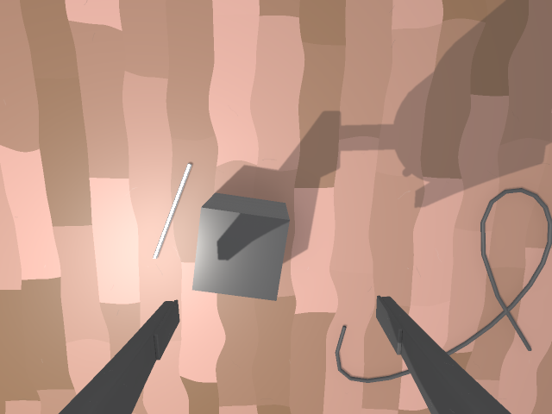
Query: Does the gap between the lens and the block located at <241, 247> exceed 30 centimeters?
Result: no
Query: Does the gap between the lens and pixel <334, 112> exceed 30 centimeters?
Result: no
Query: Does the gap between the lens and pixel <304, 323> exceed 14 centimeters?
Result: yes
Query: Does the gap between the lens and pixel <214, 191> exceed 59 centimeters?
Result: no
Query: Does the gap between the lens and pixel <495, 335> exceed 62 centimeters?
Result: no
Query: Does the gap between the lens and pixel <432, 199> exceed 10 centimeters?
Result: yes
